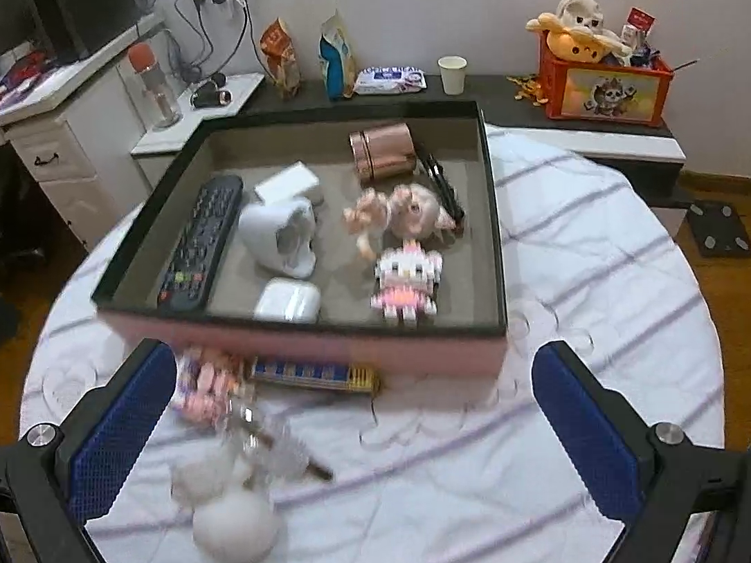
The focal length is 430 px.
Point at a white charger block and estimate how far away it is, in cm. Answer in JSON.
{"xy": [295, 182], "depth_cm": 36.9}
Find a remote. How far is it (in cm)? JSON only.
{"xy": [199, 247], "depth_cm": 34.4}
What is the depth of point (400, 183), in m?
0.382
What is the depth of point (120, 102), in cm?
105.5
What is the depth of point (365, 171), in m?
0.369
